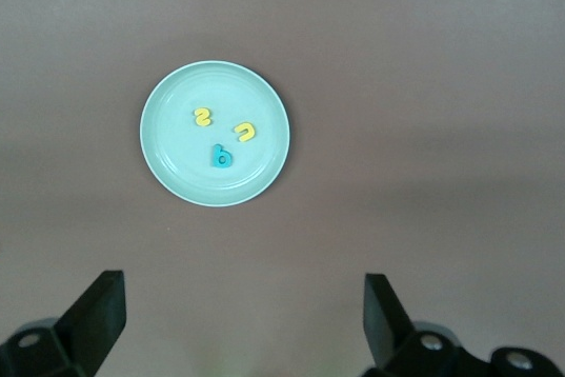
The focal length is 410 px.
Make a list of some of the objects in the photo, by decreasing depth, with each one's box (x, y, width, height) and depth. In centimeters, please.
turquoise plate: [140, 61, 150, 145]; 55.8 cm
yellow letter: [235, 122, 21, 20]; 55.4 cm
yellow letter: [194, 107, 17, 19]; 54.8 cm

